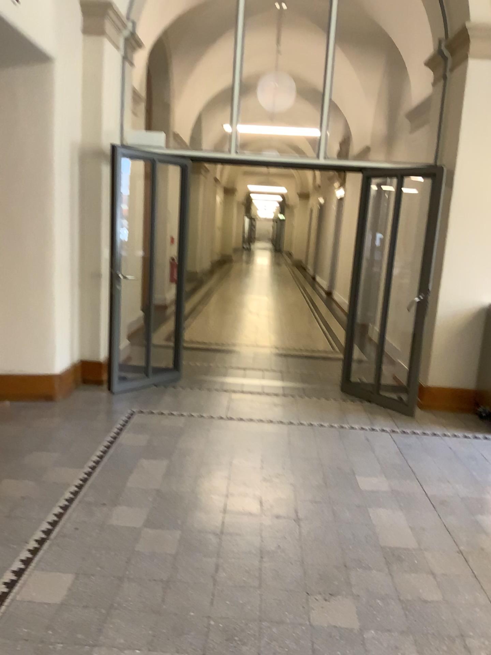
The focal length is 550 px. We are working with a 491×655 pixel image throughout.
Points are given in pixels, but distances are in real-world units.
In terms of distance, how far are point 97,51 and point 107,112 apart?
50cm

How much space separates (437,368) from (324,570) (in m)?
2.92

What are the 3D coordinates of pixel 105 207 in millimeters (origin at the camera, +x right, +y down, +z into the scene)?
(-1236, -1000, 4840)

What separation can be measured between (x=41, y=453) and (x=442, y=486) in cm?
256

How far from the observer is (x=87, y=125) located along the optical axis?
4.73 meters

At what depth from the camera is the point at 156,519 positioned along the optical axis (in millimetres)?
2848

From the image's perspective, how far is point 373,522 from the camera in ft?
9.70

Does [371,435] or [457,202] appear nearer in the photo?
[371,435]

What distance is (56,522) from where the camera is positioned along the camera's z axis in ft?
9.06

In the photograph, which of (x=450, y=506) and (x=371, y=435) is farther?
(x=371, y=435)

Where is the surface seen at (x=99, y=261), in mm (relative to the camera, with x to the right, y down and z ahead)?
(-1309, -536, 4945)

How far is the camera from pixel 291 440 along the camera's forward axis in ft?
13.2

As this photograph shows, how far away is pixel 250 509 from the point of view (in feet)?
9.88

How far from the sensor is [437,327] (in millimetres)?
4883

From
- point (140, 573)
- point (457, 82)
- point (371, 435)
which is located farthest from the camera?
point (457, 82)

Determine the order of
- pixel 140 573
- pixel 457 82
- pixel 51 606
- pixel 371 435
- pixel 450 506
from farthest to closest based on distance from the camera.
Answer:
1. pixel 457 82
2. pixel 371 435
3. pixel 450 506
4. pixel 140 573
5. pixel 51 606

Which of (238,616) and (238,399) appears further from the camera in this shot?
(238,399)

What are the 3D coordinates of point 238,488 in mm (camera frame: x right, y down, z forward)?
(-40, 994, 3230)

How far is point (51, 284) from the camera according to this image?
14.4 feet

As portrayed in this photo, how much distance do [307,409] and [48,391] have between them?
2.19 meters

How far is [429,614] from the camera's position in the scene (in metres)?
2.26

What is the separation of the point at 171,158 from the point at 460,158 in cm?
250

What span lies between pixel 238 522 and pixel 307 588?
1.93 ft
